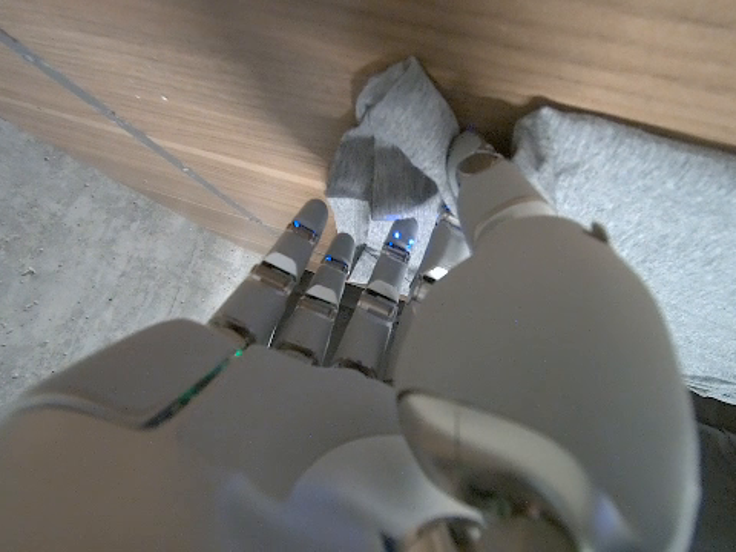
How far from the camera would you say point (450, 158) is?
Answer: Approximately 12.5 cm.
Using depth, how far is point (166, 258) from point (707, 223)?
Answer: Best guess: 66.3 cm.
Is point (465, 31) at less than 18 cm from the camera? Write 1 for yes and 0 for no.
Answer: 1
